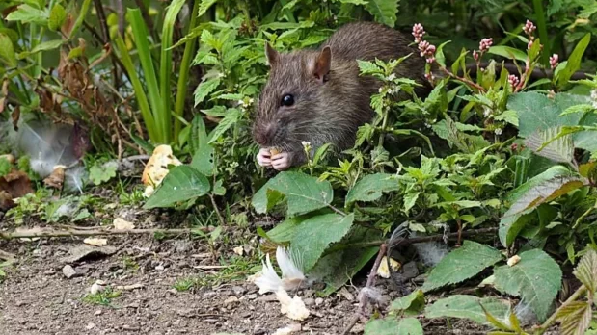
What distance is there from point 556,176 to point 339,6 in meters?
1.71

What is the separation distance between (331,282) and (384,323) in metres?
0.54

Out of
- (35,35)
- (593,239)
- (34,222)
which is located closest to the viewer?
(593,239)

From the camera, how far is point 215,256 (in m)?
4.12

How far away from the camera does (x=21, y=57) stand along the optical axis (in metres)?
4.80

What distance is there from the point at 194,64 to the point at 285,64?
404mm

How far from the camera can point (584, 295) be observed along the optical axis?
10.6 feet

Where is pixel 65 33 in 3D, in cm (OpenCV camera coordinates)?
(-115, -66, 495)

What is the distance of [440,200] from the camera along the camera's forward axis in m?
3.59

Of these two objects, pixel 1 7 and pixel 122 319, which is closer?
pixel 122 319

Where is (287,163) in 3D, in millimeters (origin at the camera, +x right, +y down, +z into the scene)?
(-44, -18, 4188)

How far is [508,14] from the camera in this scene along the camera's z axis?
5.36 metres

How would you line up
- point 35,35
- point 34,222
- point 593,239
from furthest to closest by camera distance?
point 35,35 > point 34,222 > point 593,239

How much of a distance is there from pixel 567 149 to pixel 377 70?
0.78m

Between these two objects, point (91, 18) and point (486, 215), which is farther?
point (91, 18)

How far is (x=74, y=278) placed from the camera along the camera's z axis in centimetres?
405

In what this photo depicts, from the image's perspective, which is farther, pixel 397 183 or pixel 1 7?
pixel 1 7

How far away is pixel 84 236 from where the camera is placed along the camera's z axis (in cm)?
445

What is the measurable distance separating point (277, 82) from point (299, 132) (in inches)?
9.3

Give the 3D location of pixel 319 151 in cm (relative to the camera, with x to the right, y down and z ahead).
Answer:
(8, -6, 392)

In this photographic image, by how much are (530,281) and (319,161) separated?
3.94 ft

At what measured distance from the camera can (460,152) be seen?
12.8 feet

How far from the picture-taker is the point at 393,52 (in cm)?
442
